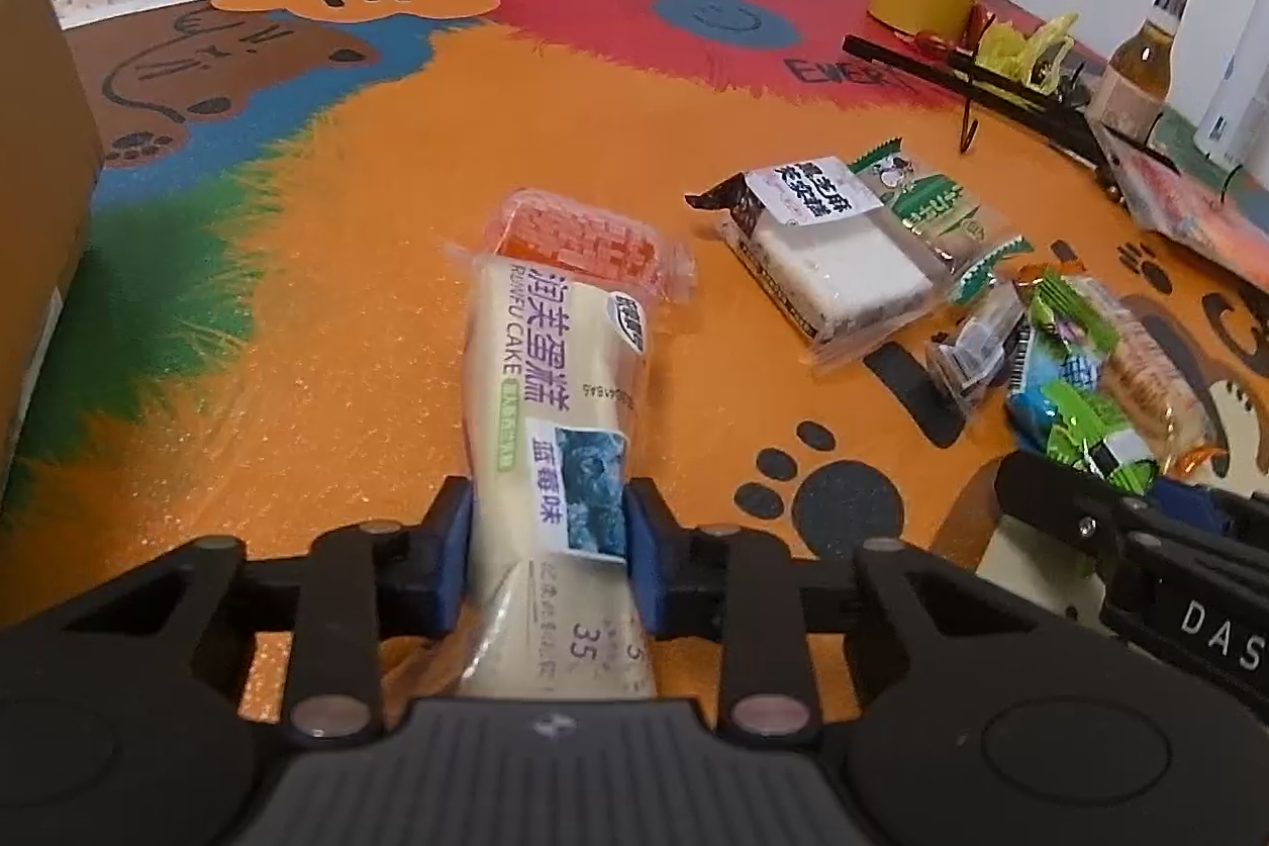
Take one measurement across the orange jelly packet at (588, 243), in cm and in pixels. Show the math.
Physical span ≈ 6.4 cm
Edge pixels: (497, 215), (694, 276)
Span in the image = sqrt((694 - 497)^2 + (276 - 215)^2) = 206 px
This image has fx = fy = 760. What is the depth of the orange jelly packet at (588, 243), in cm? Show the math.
Distance = focal length * physical span / span in the image = 760 * 6.4 / 206 = 23.6 cm
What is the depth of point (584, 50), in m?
0.373
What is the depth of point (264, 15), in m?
0.371
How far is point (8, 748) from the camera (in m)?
0.045
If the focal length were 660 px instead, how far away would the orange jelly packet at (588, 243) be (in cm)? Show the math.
Distance = focal length * physical span / span in the image = 660 * 6.4 / 206 = 20.5 cm
